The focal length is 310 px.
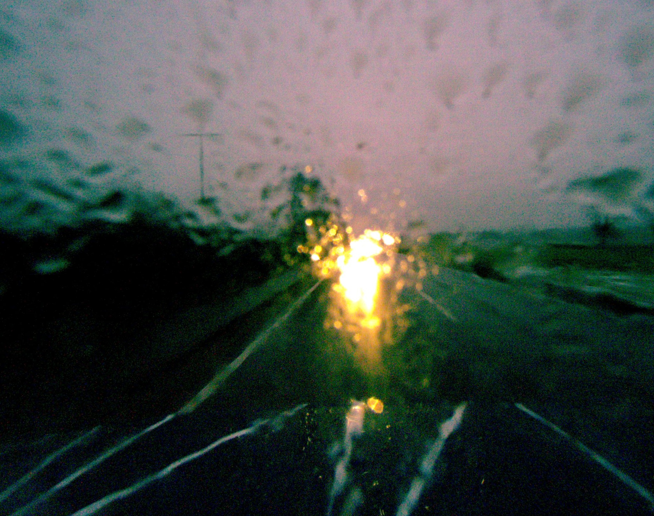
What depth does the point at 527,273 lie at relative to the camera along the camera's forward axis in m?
22.7

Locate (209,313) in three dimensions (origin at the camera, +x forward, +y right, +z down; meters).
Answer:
(9.40, -3.29, 1.56)

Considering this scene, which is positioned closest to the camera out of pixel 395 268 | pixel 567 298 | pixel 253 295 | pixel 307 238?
pixel 567 298

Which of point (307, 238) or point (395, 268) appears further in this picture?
point (307, 238)

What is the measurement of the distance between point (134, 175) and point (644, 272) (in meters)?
51.5

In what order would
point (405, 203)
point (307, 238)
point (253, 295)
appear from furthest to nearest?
1. point (307, 238)
2. point (253, 295)
3. point (405, 203)

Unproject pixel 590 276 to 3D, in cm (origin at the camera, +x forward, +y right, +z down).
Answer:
(2000, 1837, 131)

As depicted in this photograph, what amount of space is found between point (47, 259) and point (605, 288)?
22.6 m

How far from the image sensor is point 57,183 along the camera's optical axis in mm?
30086

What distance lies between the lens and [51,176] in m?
32.6

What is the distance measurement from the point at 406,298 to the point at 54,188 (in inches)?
1349

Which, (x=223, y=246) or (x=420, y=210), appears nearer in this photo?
(x=420, y=210)

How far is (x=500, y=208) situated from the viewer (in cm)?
228

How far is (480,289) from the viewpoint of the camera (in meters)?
10.7

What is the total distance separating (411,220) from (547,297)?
10.1m

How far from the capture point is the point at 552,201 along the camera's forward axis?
1.97 m

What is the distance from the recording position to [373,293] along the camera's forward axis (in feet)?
33.6

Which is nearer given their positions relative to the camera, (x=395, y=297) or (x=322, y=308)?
(x=322, y=308)

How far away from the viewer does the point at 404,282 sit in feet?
41.0

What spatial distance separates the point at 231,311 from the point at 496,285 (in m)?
9.53

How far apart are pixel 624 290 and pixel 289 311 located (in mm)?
17368

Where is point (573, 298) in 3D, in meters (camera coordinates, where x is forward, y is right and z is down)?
(8.89, 7.56, 1.27)

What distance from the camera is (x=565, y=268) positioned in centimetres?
2356
